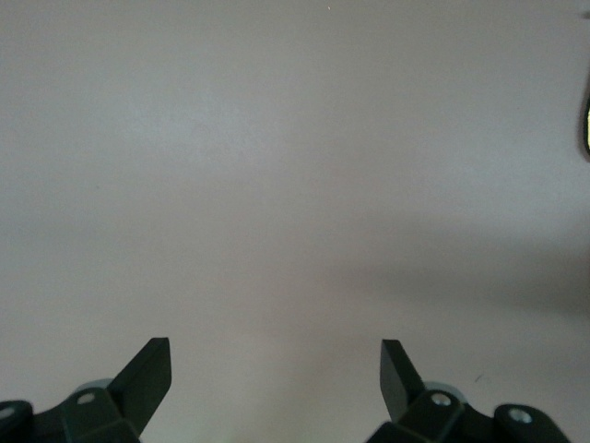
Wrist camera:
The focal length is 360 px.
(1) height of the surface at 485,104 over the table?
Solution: 0.0cm.
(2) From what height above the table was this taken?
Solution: 60.7cm.
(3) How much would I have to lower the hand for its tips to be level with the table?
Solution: 45.3cm.
